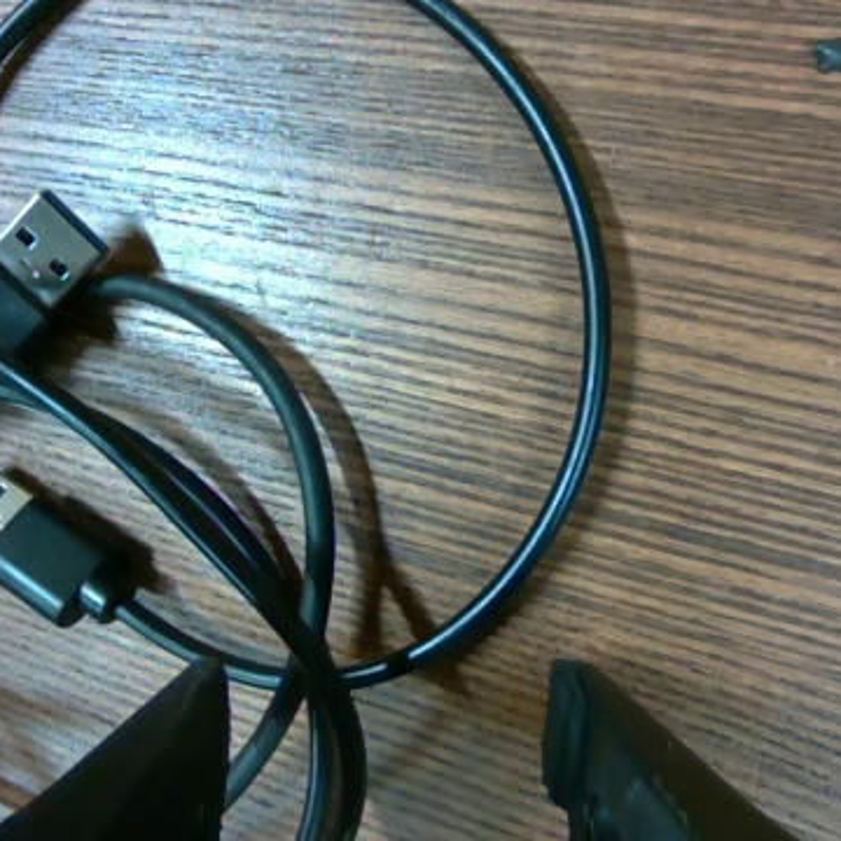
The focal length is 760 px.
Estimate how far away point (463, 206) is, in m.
0.10
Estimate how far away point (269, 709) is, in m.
0.11
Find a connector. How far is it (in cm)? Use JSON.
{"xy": [45, 559], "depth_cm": 11.3}
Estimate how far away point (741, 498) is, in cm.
9.5
